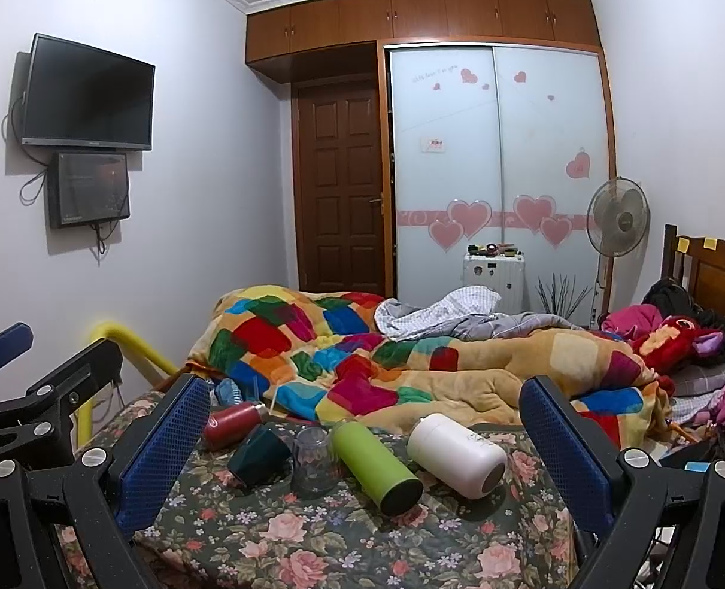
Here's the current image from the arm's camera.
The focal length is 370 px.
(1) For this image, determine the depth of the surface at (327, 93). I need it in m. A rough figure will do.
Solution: It's about 2.8 m away.
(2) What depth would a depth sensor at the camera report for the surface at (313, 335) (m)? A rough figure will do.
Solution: Maybe 1.2 m.
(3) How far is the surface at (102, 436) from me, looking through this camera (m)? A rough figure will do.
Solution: Estimated at 0.6 m.
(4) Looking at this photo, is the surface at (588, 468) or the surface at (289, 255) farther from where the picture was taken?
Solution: The surface at (289, 255), it's more distant.
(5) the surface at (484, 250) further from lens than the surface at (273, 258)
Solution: Nope.
